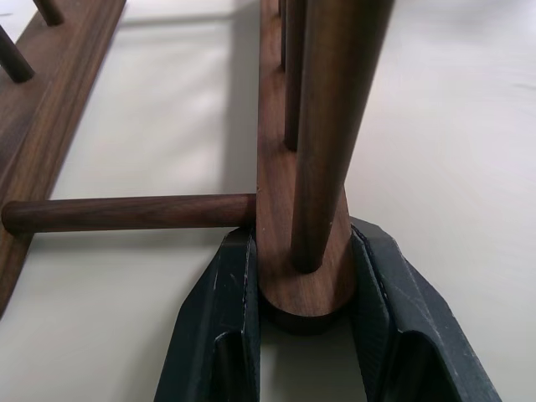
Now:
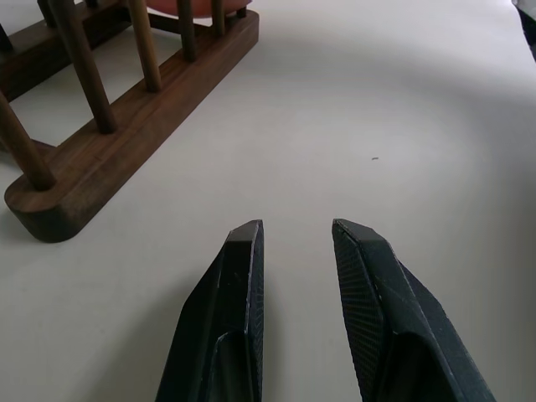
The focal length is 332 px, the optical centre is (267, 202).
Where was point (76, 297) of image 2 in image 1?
hidden
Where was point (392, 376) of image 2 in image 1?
on the gripper
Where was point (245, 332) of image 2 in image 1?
on the gripper
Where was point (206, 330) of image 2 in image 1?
on the gripper
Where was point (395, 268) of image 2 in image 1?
on the gripper
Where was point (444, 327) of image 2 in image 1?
on the gripper
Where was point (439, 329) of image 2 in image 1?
on the gripper
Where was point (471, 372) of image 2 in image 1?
on the gripper
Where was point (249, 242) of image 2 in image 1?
on the gripper
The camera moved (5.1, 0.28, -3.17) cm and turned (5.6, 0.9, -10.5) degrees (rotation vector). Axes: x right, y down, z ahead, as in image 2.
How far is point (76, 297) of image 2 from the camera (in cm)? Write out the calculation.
In image 1: hidden, so can't triangulate
Estimated depth ≈ 12.0 cm
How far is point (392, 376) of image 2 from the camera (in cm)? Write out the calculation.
In image 1: it moves with the camera, so can't triangulate
Estimated depth ≈ 6.3 cm
